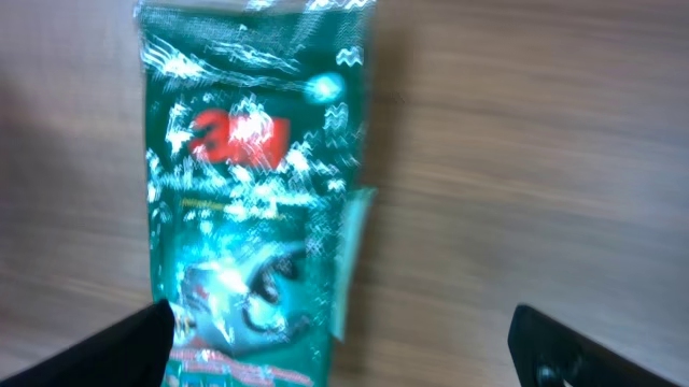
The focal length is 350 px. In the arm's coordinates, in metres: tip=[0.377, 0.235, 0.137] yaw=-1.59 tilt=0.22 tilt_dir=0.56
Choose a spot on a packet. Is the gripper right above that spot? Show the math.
Packet: pixel (256, 74)
Spot straight below the gripper: (368, 199)
Error right in the picture ≈ -0.061 m
Error up in the picture ≈ 0.073 m
Picture right, in the arm's axes = (cos(yaw), sin(yaw)) = (cos(-1.59), sin(-1.59)) = (-0.019, -1.000)
Picture up, in the arm's axes = (-sin(yaw), cos(yaw)) = (1.000, -0.019)
Move = error right × picture right + error up × picture up = -0.061 × (-0.019, -1.000) + 0.073 × (1.000, -0.019) = (0.074, 0.060) m
Target = tip + move = (0.377, 0.235) + (0.074, 0.060) = (0.451, 0.295) m
Length of the move = √(0.074² + 0.060²) = 0.095 m
Lined up (within 0.02 m)? 0.095 ≥ 0.02, so no
